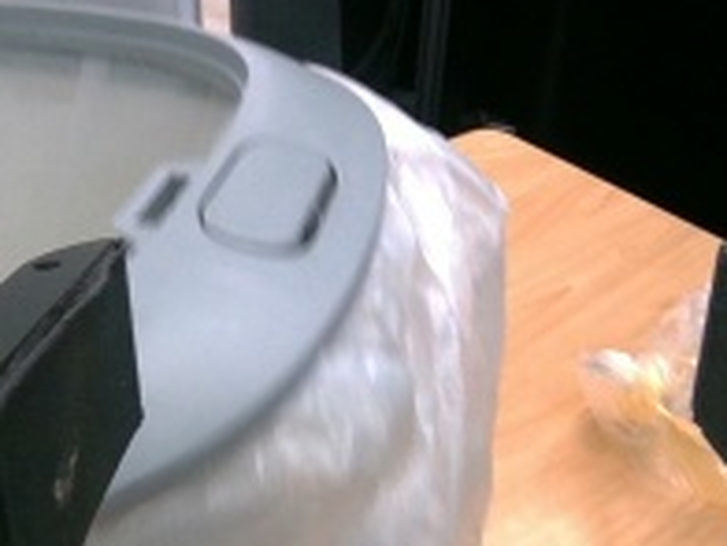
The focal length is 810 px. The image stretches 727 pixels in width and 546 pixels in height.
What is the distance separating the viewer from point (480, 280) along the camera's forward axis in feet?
0.607

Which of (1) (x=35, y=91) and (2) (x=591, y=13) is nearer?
(1) (x=35, y=91)

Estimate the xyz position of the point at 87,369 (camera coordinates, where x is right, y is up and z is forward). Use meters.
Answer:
(-0.030, -0.010, 0.086)

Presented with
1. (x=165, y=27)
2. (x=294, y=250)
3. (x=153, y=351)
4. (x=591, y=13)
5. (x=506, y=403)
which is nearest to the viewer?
(x=153, y=351)

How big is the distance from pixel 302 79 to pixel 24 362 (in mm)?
144

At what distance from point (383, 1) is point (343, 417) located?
1.766 metres

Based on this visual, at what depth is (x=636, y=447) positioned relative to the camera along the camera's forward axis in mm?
447

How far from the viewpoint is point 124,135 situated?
0.247 meters

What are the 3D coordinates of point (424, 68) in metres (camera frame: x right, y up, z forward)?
(0.125, 0.416, 1.663)

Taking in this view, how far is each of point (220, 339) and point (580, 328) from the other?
1.448 ft

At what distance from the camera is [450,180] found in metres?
0.193

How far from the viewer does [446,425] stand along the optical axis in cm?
16.1

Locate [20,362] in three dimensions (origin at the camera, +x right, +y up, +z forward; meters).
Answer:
(-0.032, -0.008, 0.074)

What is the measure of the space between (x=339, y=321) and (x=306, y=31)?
1.857 metres

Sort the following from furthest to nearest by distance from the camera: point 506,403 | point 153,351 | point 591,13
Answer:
1. point 591,13
2. point 506,403
3. point 153,351

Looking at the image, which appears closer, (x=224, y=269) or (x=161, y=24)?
(x=224, y=269)

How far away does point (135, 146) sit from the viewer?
0.806ft

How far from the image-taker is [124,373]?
101mm

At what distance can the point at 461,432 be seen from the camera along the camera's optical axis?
0.167 m

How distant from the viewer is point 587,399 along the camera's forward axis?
0.447 m

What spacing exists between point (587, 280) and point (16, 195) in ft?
1.387

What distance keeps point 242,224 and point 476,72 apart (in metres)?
1.593

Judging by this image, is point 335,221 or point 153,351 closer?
point 153,351
